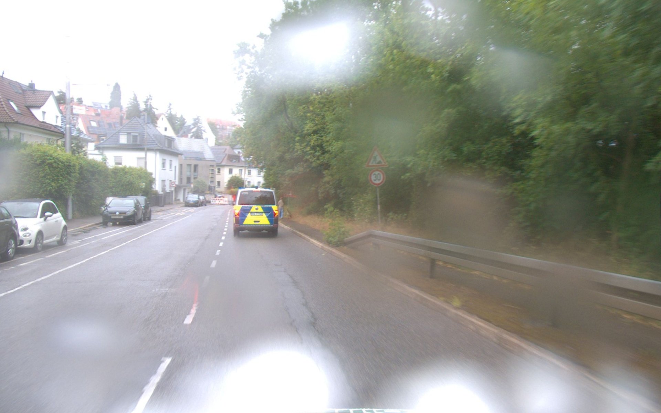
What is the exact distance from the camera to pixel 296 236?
23427 millimetres

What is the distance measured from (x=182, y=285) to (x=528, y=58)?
291 inches

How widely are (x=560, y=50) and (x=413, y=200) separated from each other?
43.3 ft

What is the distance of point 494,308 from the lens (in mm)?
7153

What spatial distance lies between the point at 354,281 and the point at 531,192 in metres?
4.36

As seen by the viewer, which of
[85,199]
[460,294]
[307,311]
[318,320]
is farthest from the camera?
[85,199]

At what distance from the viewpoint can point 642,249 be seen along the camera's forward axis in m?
9.14

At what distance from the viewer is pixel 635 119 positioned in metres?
10.2

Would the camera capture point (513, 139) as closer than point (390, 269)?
No

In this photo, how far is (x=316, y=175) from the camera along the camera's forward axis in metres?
34.6

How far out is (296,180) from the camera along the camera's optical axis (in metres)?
35.0

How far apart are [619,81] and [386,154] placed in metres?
10.7

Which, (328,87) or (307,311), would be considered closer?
(307,311)

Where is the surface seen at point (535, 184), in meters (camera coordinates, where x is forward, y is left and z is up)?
(12.32, -4.42, 0.40)

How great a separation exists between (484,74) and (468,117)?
156 inches

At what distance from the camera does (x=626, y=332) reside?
5.91m

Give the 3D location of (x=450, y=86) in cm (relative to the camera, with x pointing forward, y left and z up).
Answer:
(1334, -274, 267)

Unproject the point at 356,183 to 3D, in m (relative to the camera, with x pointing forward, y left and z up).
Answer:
(28.67, -1.04, 0.98)

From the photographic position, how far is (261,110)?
4300 cm

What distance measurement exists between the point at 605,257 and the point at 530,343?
5.28 meters

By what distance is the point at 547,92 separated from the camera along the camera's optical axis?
33.6ft

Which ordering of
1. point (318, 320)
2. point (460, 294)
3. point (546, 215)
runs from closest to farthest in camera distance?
point (318, 320) → point (460, 294) → point (546, 215)
